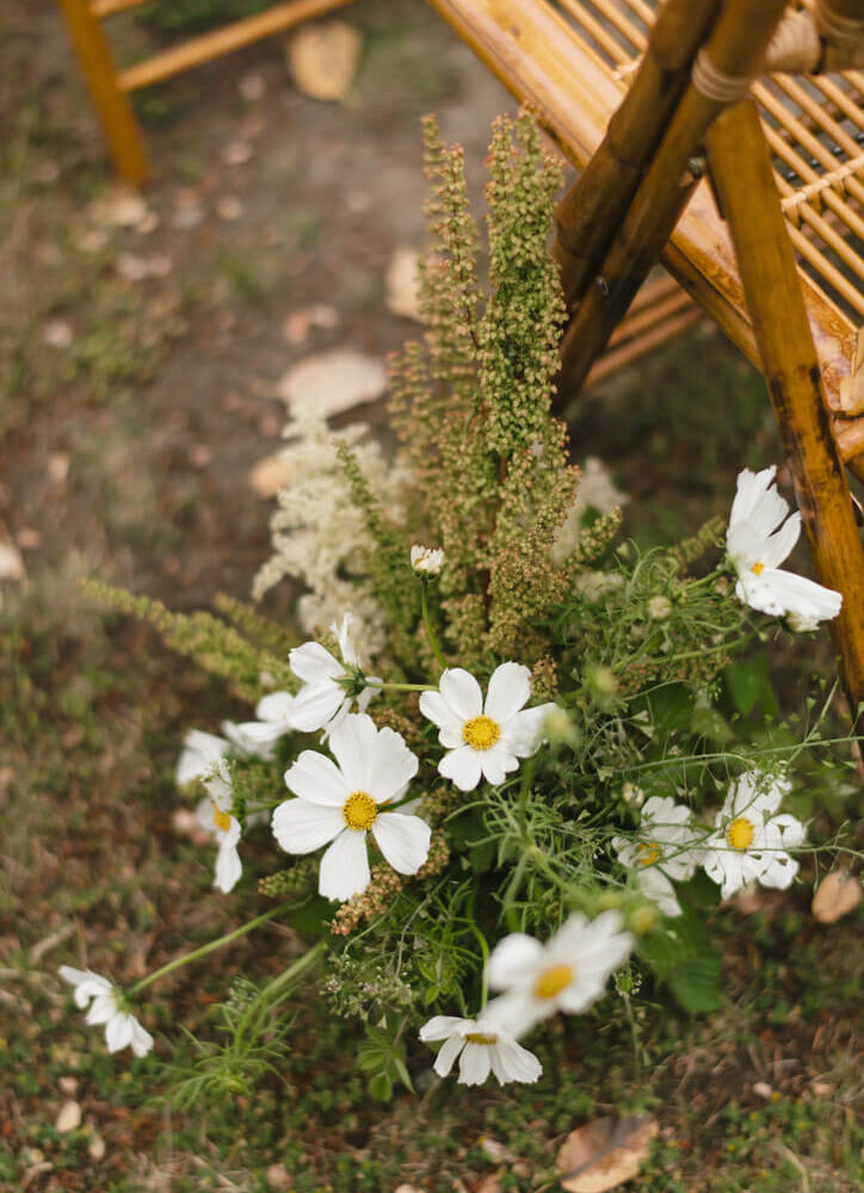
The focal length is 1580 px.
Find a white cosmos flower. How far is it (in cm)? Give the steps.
Pixel: (352, 805)
Edges: (340, 898), (364, 715)
Span in the image = √((364 - 340)² + (898 - 715)²) = 185 px
Physical span ≈ 7.6 cm
Distance = focal length · physical span / span in the image = 1580 · 7.6 / 185 = 64.9 cm
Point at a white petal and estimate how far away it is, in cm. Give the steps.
Pixel: (355, 748)
Edges: (353, 712), (357, 790)
Span in the image = √((357 - 353)² + (790 - 712)²) = 78 px
Physical span ≈ 3.2 cm
Distance = focal length · physical span / span in the image = 1580 · 3.2 / 78 = 64.8 cm
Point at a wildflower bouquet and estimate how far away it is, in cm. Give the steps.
Pixel: (483, 702)
Edges: (440, 1074), (526, 115)
Span in the image = √((526 - 440)² + (1074 - 115)²) = 963 px
Physical span ≈ 41.6 cm
Distance = focal length · physical span / span in the image = 1580 · 41.6 / 963 = 68.3 cm
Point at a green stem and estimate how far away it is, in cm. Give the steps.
Pixel: (213, 946)
Edges: (128, 991), (304, 900)
Span in the image = √((304 - 128)² + (991 - 900)²) = 198 px
Physical span ≈ 8.8 cm
Distance = focal length · physical span / span in the image = 1580 · 8.8 / 198 = 70.2 cm
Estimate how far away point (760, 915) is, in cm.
81.8
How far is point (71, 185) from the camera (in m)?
1.085
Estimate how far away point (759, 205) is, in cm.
61.9
